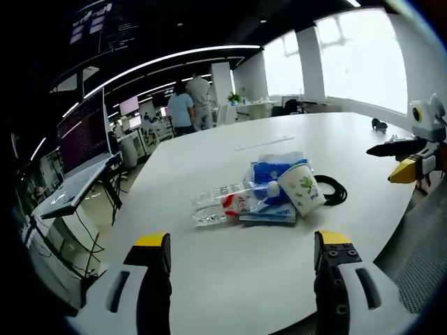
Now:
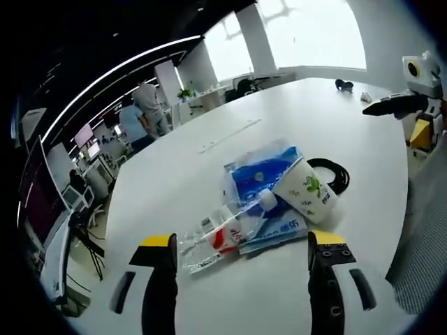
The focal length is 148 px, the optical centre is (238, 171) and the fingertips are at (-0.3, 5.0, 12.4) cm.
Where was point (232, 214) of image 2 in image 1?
[244, 188]
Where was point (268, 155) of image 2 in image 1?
[285, 161]
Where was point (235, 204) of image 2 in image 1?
[249, 184]
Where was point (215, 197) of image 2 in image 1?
[237, 179]
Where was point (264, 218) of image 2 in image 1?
[266, 203]
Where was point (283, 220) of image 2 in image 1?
[280, 208]
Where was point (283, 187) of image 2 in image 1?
[285, 179]
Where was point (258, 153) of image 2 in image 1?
[277, 156]
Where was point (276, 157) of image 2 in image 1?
[291, 163]
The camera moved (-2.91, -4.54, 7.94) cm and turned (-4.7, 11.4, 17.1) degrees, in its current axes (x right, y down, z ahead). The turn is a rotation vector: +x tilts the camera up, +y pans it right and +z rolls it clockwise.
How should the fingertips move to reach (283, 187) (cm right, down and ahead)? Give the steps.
In image 1: (285, 179)
Lens distortion: small
Corrected for the turn = (285, 179) rotated by (4.7, -11.4, -17.1) degrees = (253, 158)
Parallax in x = 253 - 283 = -30 px
Pixels from centre = 253 - 238 = 15 px
Depth = (focal length * move right - pixels from centre * move ahead) / parallax = (148 * (-2.91) - 15 * 7.94) / (-30) = (-430.68 - 119.1) / (-30) = -549.78 / (-30) = 18.3 cm
Right of the camera ~ 5.9 cm
Down from the camera ~ 2.0 cm
From the fingertips = (right, down, depth) - fingertips = (5.9, 2.0, 18.3) - (-0.3, 5.0, 12.4) = (6.2, -3.0, 5.9) cm
Between the fingers? no
